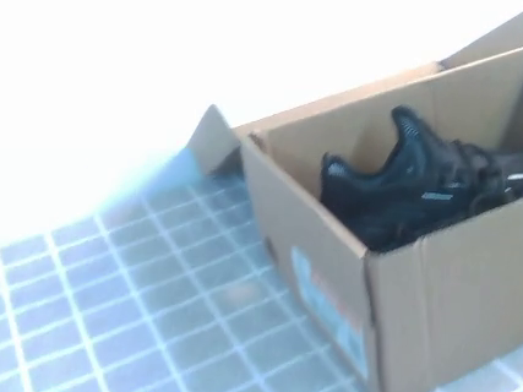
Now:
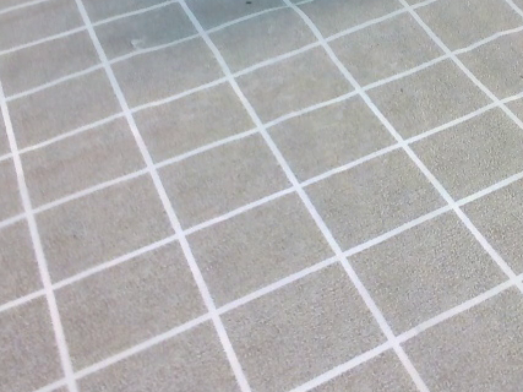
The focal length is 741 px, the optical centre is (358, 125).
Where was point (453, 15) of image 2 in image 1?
out of view
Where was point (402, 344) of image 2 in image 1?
out of view
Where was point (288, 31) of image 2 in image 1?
out of view
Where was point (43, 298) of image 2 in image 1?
out of view
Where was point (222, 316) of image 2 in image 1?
out of view
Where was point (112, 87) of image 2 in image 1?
out of view
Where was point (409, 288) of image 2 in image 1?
out of view
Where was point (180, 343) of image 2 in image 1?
out of view
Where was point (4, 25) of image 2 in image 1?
out of view
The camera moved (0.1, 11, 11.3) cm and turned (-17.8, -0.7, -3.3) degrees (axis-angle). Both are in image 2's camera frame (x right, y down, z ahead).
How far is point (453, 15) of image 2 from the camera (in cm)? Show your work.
Match in image 1: out of view, so can't triangulate
Depth ~ 37.4 cm
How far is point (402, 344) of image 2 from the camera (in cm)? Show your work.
Match in image 1: out of view, so can't triangulate
Depth ~ 24.4 cm
